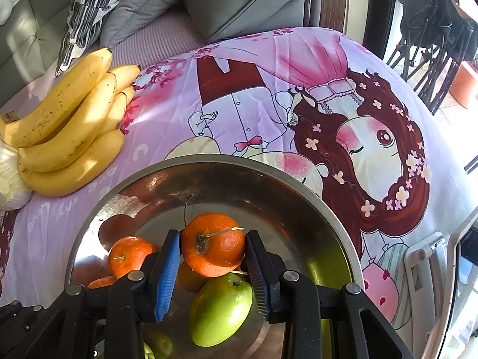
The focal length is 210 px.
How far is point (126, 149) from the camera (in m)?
0.238
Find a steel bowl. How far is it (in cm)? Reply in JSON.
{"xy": [299, 224], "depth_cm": 14.2}
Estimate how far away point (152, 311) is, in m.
0.066
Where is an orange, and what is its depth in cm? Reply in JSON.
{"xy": [213, 244], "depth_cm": 10.5}
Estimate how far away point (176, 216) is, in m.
0.182
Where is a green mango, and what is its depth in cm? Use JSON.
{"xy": [221, 309], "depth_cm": 11.1}
